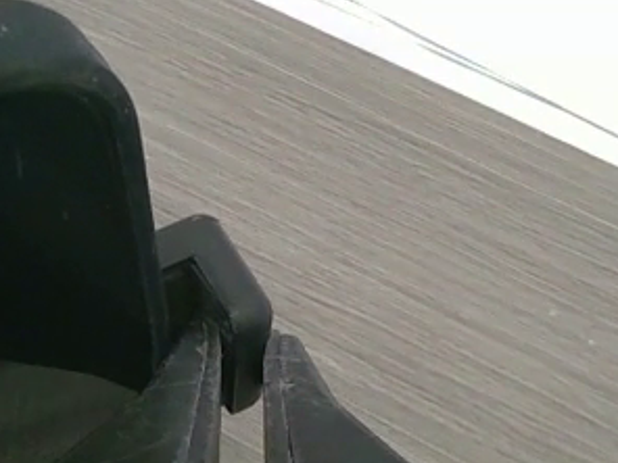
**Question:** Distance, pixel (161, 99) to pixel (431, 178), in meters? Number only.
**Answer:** 0.145

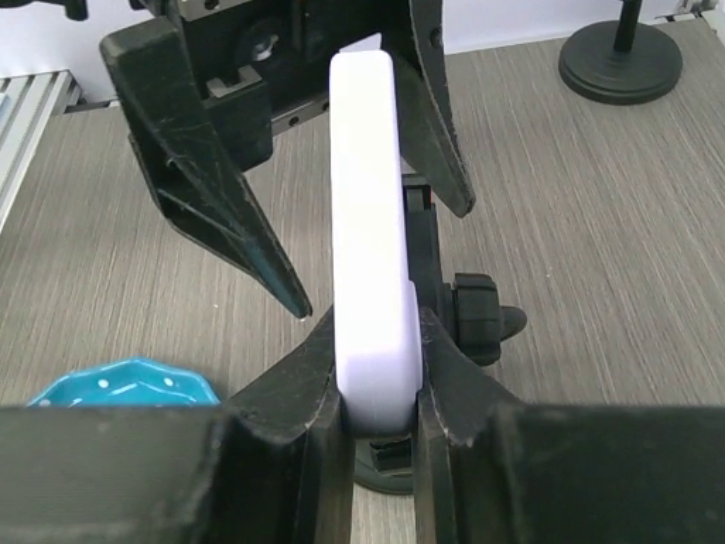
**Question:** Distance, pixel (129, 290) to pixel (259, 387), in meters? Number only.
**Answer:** 0.412

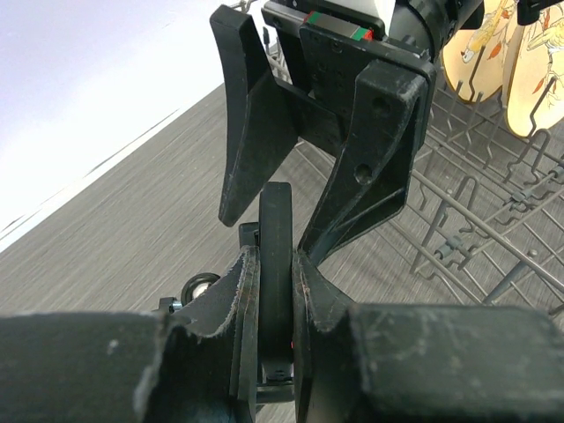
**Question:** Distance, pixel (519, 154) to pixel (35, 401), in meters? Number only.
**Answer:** 0.547

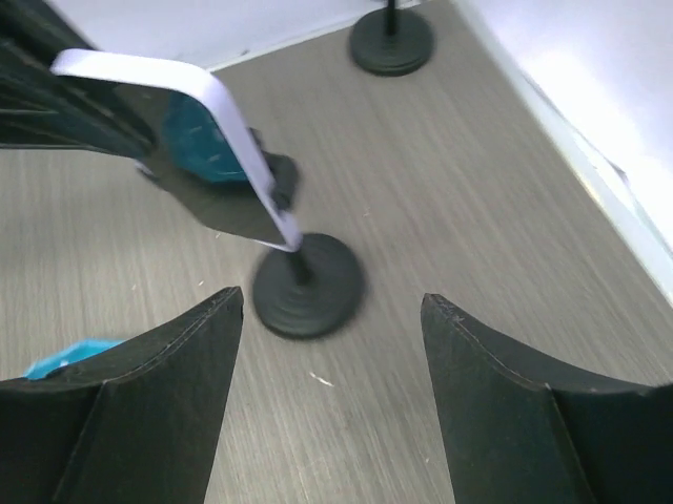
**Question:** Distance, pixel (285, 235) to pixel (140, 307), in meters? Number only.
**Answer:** 0.253

